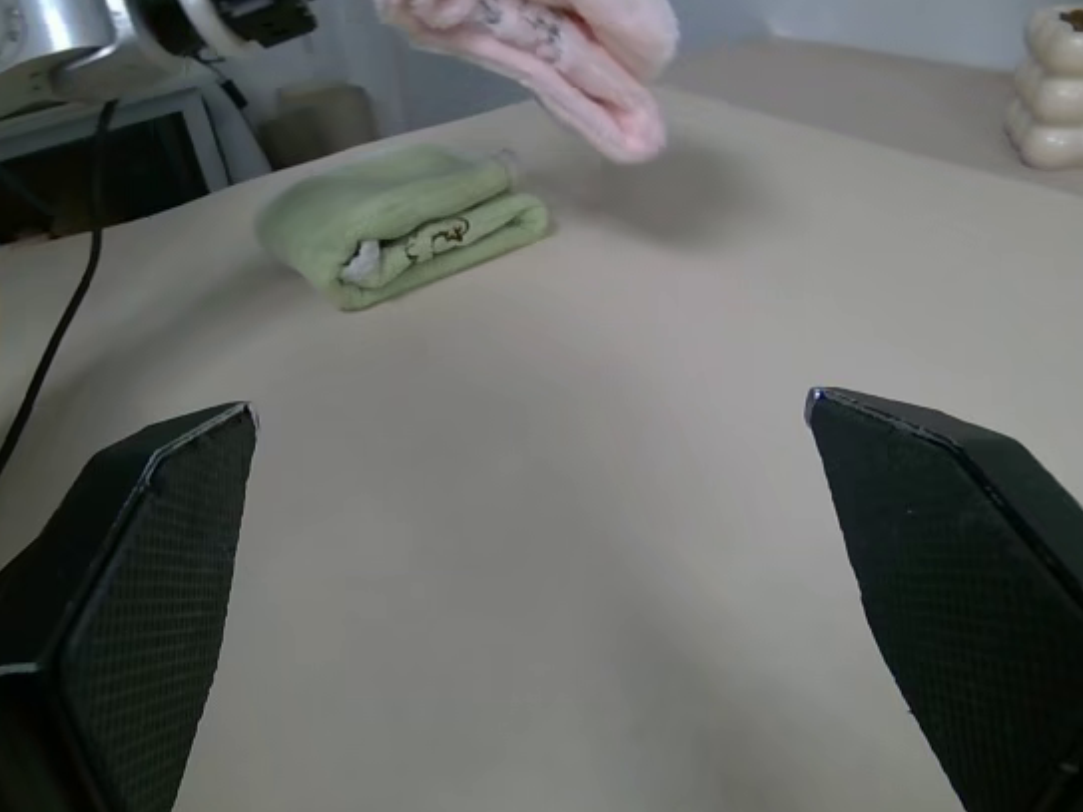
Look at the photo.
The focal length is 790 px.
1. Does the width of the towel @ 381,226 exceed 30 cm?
Nope.
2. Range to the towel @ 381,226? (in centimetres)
44.7
